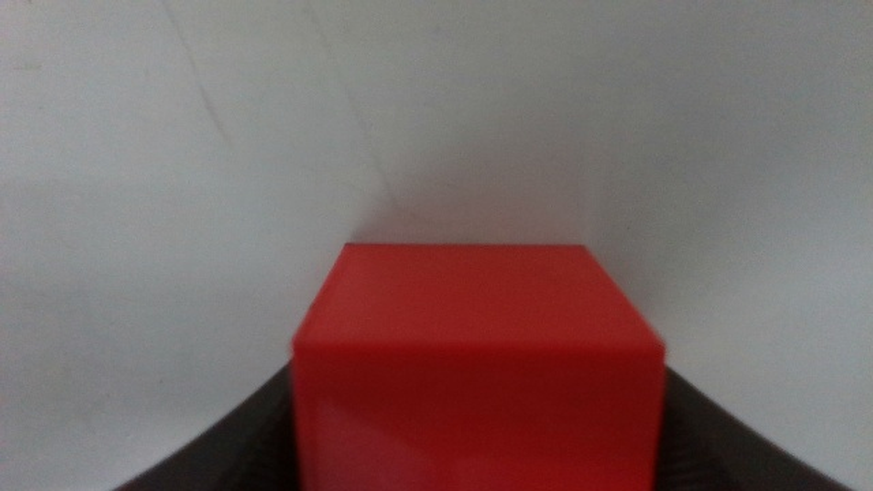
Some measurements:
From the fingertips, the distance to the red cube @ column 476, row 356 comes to 4 centimeters.
